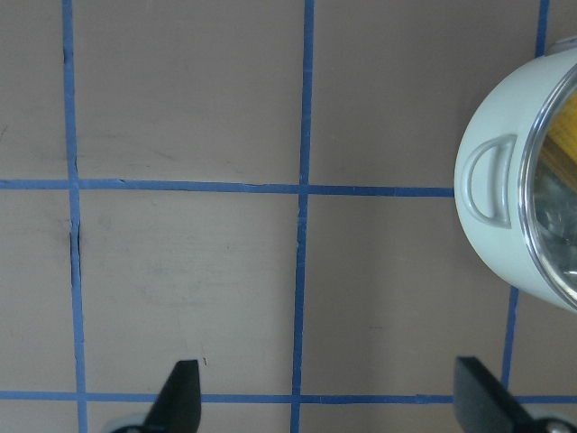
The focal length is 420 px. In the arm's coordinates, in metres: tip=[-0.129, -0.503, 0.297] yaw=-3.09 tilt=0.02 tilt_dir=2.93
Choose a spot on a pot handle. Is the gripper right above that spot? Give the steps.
Pot handle: pixel (506, 142)
Going straight down, the gripper lands at: (296, 241)
Offset right in the image ~ 0.161 m
Offset up in the image ~ 0.096 m
Image right, in the arm's axes = (cos(yaw), sin(yaw)) = (cos(-3.09), sin(-3.09)) = (-0.999, -0.052)
Image up, in the arm's axes = (-sin(yaw), cos(yaw)) = (0.052, -0.999)
Move = offset right * image right + offset up * image up = 0.161 * (-0.999, -0.052) + 0.096 * (0.052, -0.999) = (-0.156, -0.104) m
Goal = tip + move = (-0.129, -0.503) + (-0.156, -0.104) = (-0.285, -0.607) m
Distance to move = sqrt((-0.156)**2 + (-0.104)**2) = 0.187 m
Lined up (within 0.02 m)? 0.187 >= 0.02, so no
